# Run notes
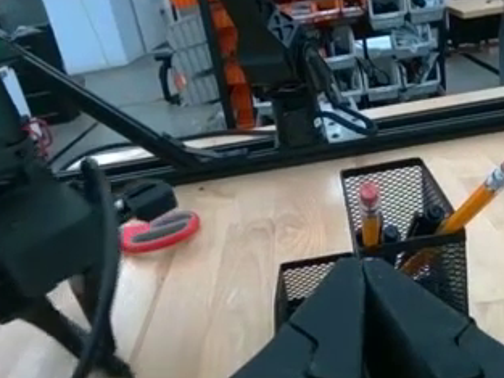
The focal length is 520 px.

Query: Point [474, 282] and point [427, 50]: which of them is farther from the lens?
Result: Point [427, 50]
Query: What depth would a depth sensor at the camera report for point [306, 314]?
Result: Approximately 0.08 meters
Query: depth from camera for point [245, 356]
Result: Approximately 0.34 meters
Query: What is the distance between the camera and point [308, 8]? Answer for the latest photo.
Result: Approximately 2.05 meters
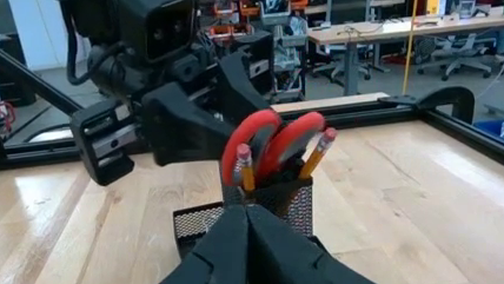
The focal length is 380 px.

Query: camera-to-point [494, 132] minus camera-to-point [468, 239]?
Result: Approximately 2.04 meters
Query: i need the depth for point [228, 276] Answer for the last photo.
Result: Approximately 0.06 meters
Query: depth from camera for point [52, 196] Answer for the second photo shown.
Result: Approximately 0.49 meters
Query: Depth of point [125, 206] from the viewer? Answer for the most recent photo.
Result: Approximately 0.45 meters
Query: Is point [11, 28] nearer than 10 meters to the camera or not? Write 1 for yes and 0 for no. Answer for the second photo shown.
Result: 1
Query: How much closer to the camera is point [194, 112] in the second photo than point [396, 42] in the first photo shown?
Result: 1.74 meters
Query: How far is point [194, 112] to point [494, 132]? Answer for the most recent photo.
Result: Approximately 2.59 meters
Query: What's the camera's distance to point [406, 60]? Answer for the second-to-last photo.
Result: Approximately 2.05 meters
